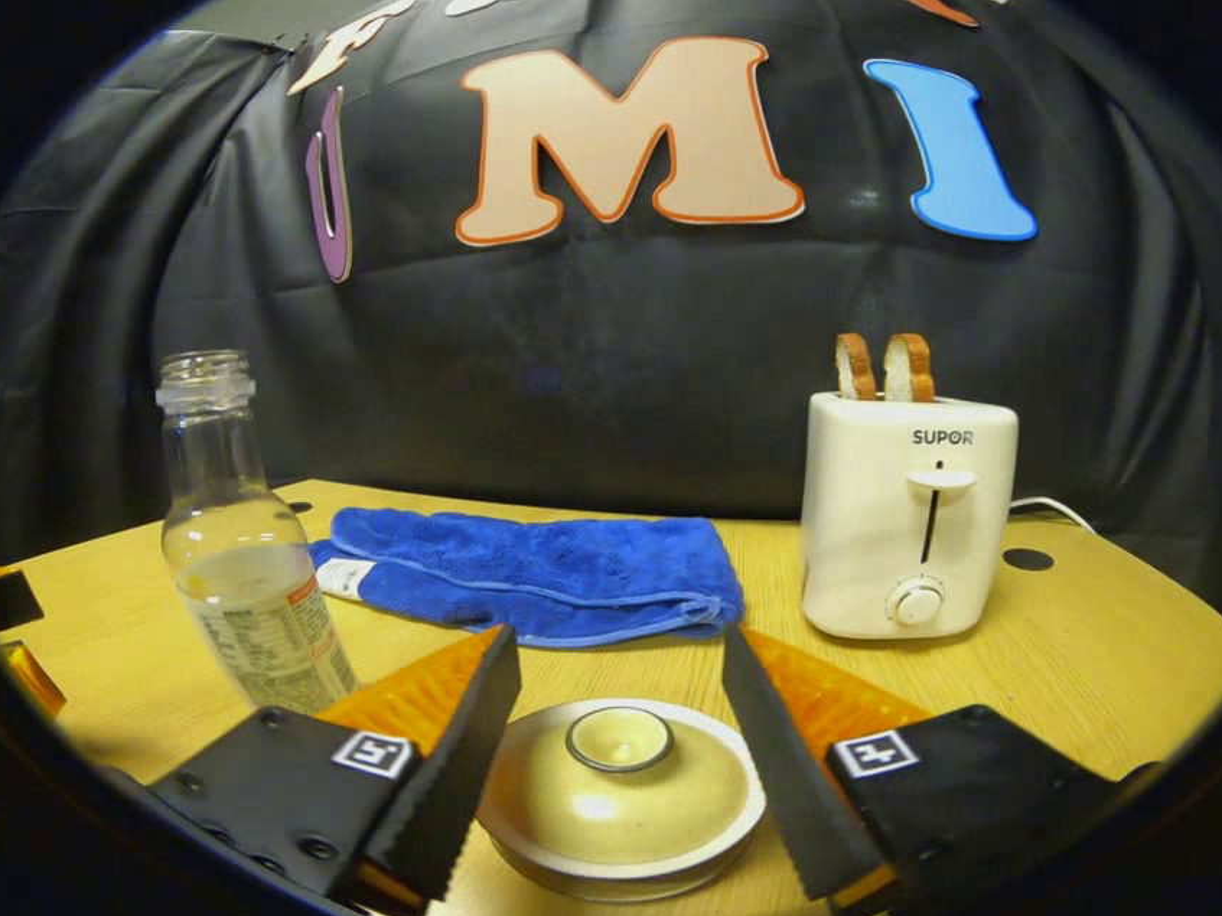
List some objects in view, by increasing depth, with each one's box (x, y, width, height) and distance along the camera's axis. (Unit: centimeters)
white toaster: [801, 392, 216, 247]; 22.8 cm
bread slice: [835, 333, 42, 68]; 30.7 cm
bread slice: [884, 333, 52, 69]; 30.9 cm
blue towel: [310, 508, 433, 141]; 32.5 cm
orange letter m: [456, 38, 348, 209]; 37.4 cm
purple letter: [304, 88, 48, 196]; 44.2 cm

